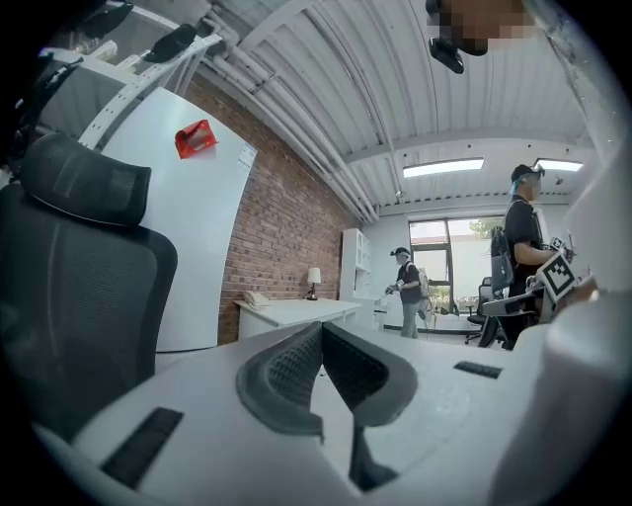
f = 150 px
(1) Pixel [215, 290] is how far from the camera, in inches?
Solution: ~17.4 in
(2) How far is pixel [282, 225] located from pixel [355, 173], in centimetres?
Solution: ~176.3 cm
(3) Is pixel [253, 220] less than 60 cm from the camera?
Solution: no
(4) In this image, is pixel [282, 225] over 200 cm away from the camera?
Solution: no
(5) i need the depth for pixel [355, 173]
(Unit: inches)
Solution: ~95.2 in
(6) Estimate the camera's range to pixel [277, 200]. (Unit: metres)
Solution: ~1.462 m
